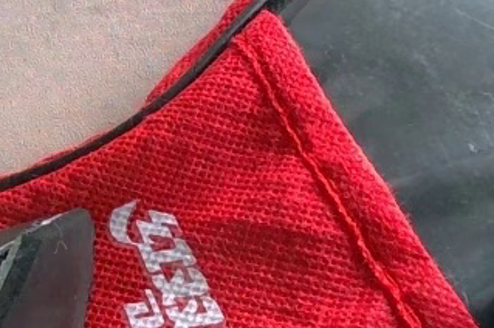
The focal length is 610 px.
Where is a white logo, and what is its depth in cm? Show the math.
Position in the image: (177, 310)
Endpoints: (126, 315), (208, 288)
Span in pixels = √((208 − 126)² + (315 − 288)²) = 86 px
Actual span ≈ 1.4 cm
Distance from the camera = focal length × actual span ÷ span in pixels = 610 × 1.4 ÷ 86 = 9.9 cm
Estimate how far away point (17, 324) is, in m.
0.068
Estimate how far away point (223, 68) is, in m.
0.111
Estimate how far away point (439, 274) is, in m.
0.094
